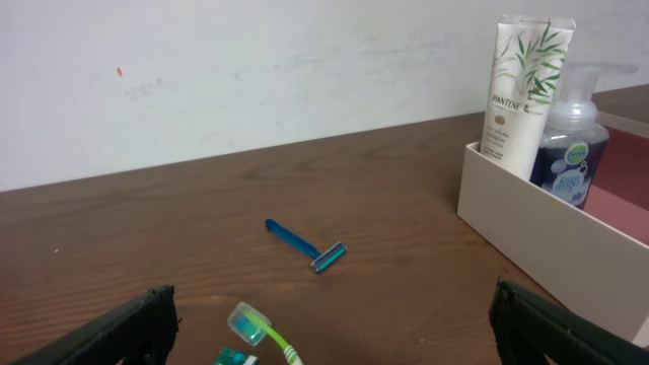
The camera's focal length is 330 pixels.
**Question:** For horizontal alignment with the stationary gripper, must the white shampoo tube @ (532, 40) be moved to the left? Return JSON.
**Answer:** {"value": true}

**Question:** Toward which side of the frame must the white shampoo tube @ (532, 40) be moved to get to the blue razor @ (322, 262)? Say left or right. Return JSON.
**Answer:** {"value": "left"}

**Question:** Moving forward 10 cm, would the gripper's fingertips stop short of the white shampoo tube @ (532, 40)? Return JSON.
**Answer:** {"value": true}

